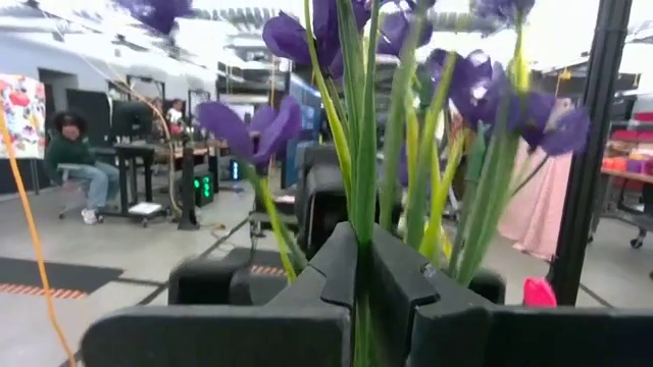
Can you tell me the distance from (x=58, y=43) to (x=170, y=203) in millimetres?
2860

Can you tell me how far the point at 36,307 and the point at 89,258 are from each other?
34.43 inches

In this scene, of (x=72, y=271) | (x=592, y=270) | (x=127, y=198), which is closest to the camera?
(x=72, y=271)

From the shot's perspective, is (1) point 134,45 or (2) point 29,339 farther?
(1) point 134,45

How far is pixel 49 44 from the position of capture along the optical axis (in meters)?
4.686

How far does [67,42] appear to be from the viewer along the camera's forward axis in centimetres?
479.2

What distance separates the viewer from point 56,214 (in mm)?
4398

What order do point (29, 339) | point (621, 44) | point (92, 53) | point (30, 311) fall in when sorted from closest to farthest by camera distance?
point (621, 44), point (29, 339), point (30, 311), point (92, 53)

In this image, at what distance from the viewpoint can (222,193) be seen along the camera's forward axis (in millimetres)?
5996

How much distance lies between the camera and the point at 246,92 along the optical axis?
5.460 meters

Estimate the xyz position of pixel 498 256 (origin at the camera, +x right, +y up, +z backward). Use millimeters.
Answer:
(1975, -811, -3834)

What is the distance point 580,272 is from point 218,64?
5.666m

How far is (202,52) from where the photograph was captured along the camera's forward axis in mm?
5282

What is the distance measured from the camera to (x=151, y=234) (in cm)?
390.5

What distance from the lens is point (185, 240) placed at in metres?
3.820

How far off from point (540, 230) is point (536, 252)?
265 millimetres

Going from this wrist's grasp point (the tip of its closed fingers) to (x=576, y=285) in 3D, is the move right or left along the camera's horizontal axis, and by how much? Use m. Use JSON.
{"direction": "right", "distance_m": 0.450}

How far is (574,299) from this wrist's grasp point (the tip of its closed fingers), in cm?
70.0

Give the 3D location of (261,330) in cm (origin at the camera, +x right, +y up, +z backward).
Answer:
(-0.7, -1.5, -3.4)

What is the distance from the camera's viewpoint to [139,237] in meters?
3.810

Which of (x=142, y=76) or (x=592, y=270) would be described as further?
(x=142, y=76)

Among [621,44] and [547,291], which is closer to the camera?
[547,291]

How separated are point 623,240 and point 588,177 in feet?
17.012

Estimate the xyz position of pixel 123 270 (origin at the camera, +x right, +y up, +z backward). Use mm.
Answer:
(-1866, -762, -2980)

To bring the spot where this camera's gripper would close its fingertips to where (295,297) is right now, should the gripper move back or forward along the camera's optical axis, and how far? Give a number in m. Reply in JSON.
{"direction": "back", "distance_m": 0.048}

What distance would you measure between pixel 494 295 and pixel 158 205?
5.110 m

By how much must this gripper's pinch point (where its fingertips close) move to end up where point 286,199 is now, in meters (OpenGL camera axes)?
(-0.186, -0.032, -1.249)
